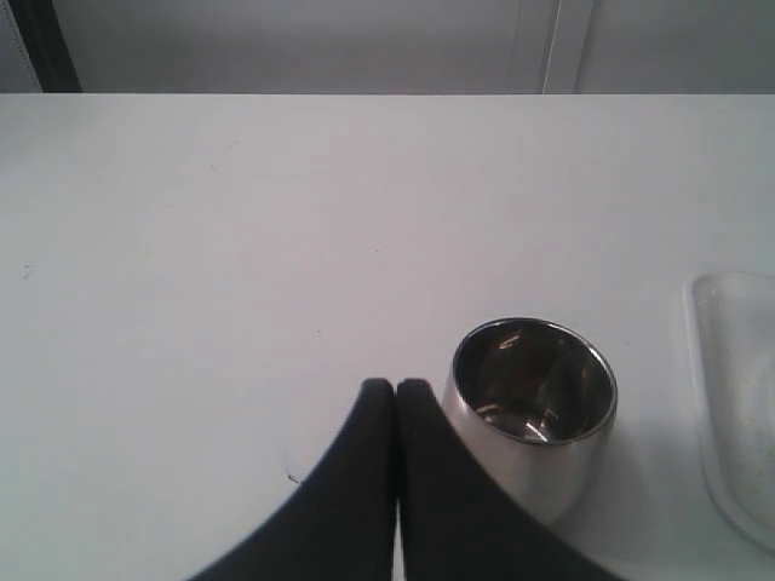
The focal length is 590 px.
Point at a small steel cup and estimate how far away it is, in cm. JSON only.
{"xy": [528, 400], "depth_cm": 29.1}
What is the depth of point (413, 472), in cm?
8.3
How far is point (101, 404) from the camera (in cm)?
31.7
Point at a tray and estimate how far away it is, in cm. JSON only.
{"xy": [730, 305], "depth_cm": 38.2}
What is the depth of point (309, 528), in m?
0.068
